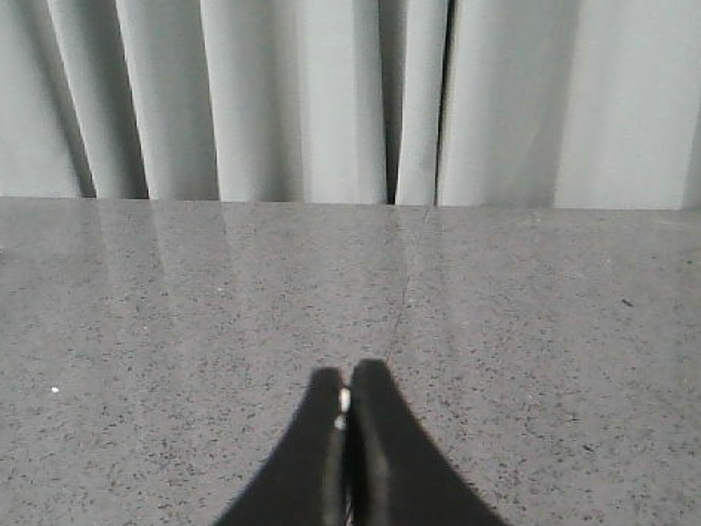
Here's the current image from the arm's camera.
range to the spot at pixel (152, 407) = 0.47 m.
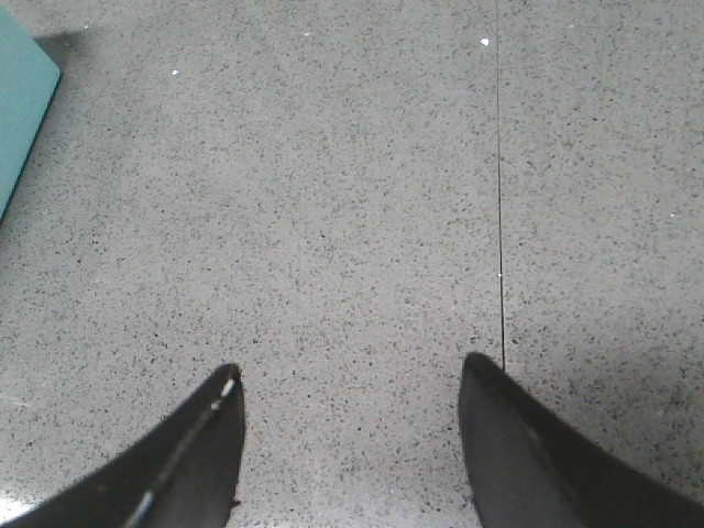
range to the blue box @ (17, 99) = 0.48 m.
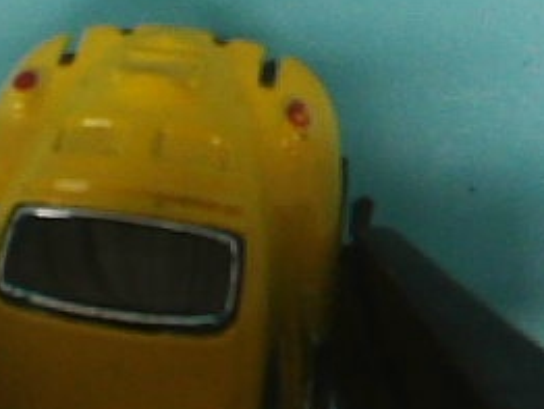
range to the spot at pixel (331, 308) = 0.12 m.
